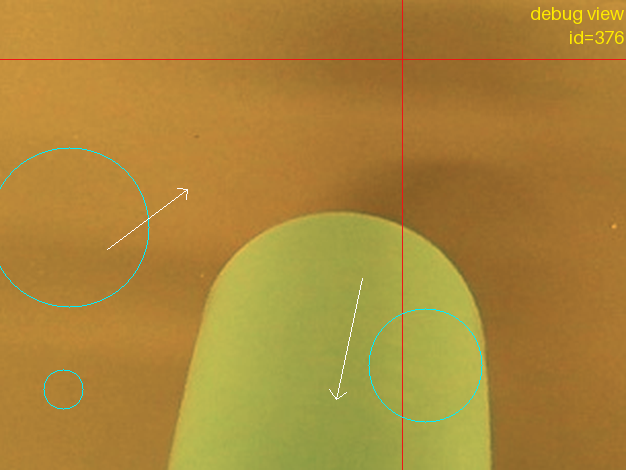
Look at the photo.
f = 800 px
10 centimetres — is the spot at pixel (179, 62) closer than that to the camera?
no
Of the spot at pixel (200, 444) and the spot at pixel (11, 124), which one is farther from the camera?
spot at pixel (11, 124)
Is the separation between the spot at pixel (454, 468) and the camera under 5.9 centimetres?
no
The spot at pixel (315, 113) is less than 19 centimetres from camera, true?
no
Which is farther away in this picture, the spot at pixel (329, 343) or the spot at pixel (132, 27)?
spot at pixel (132, 27)
